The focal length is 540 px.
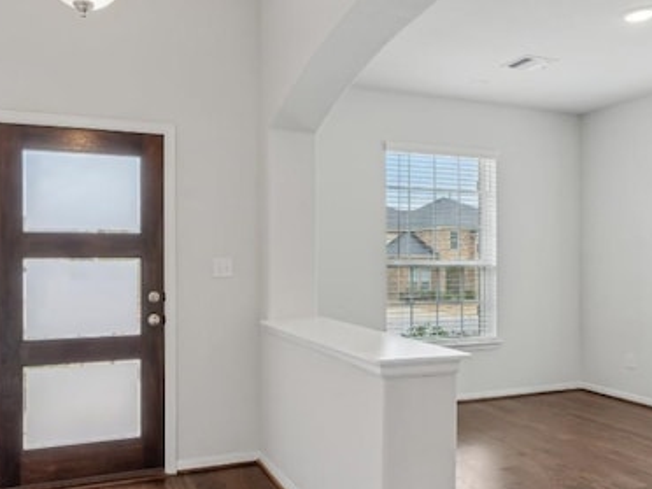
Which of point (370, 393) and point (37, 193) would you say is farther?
point (37, 193)

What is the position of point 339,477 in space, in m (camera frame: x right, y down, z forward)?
(0.05, 1.06, 2.42)

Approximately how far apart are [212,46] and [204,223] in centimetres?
113

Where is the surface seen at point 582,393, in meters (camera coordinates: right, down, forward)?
(2.56, 1.50, 5.58)

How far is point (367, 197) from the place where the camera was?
187 inches

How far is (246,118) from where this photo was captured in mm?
3479

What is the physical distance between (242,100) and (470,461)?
2.80m

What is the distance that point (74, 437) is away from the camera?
300 centimetres

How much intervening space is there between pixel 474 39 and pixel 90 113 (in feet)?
8.51

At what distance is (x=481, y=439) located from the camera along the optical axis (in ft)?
13.3

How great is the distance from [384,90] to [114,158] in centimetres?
262

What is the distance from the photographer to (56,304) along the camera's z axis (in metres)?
2.98

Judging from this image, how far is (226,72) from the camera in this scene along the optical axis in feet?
11.3

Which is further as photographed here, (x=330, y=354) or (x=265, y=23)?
(x=265, y=23)

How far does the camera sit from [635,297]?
5.30 m

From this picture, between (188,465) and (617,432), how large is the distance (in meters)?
3.31

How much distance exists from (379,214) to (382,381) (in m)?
2.84

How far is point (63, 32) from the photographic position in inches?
119

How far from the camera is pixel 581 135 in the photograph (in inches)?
230

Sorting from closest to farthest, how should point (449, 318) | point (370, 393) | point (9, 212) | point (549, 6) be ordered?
point (370, 393)
point (9, 212)
point (549, 6)
point (449, 318)

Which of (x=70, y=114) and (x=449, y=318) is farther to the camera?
(x=449, y=318)

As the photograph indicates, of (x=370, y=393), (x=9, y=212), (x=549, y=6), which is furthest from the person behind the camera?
(x=549, y=6)

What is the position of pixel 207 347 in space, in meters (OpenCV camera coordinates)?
(-0.75, 0.65, 3.32)
